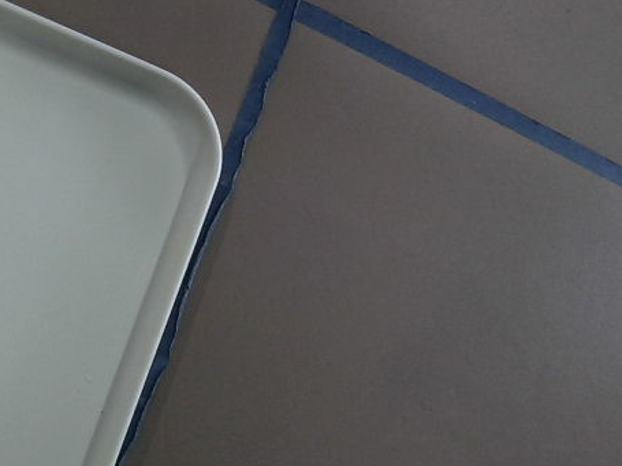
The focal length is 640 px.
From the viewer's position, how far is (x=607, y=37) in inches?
13.32

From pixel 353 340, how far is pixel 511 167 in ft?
0.387

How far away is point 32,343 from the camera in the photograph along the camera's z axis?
24.3 cm

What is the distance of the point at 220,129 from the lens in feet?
0.885

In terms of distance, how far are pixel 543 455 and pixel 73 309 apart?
242 millimetres

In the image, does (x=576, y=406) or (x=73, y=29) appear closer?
(x=73, y=29)

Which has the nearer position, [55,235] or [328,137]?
[55,235]

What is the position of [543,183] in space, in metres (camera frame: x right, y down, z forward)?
(0.117, -0.025, 0.325)

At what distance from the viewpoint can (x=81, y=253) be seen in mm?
249

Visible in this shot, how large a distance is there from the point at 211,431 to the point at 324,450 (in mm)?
54

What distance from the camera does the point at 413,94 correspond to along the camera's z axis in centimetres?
30.1

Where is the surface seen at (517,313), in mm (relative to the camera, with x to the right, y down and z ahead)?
(103, 40, 321)

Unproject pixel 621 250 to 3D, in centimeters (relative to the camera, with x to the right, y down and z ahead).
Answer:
(16.4, 1.0, 34.2)

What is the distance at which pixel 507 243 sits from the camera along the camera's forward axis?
1.045 feet

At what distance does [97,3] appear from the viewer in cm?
25.3

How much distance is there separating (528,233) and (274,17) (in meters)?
0.162

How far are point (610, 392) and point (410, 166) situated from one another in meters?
0.167

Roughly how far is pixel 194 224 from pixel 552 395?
0.205 metres

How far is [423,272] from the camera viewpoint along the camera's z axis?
0.303 metres

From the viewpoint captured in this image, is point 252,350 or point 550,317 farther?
point 550,317

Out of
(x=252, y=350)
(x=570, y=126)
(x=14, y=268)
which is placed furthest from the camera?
(x=570, y=126)

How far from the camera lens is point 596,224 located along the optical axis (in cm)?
33.7

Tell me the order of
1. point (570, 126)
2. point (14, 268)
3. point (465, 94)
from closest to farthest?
point (14, 268) → point (465, 94) → point (570, 126)
